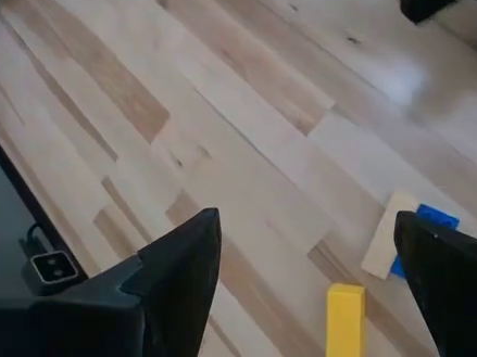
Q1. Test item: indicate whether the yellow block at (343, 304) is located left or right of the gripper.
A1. right

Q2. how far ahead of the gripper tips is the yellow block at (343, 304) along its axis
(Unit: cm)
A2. 14.7 cm in the pointing direction.

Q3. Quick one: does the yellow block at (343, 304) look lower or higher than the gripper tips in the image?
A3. The yellow block at (343, 304) is lower in the image.

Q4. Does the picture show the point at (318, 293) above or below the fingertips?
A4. In the picture, the point at (318, 293) is below the fingertips.

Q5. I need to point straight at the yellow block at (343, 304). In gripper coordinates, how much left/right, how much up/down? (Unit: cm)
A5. It's 4.6 cm right and 16.5 cm down in the gripper's frame.

